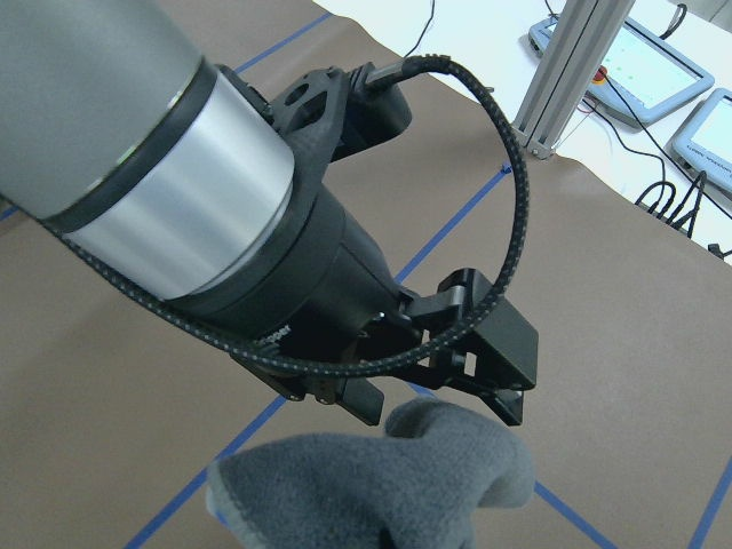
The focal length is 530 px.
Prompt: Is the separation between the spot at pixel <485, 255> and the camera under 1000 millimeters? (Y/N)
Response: Y.

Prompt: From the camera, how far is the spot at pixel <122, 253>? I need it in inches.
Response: 6.5

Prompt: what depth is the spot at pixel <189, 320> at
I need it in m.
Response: 0.189

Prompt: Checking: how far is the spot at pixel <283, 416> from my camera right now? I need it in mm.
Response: 537

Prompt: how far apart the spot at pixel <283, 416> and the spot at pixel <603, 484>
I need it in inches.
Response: 12.9

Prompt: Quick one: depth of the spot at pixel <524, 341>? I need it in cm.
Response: 26.0

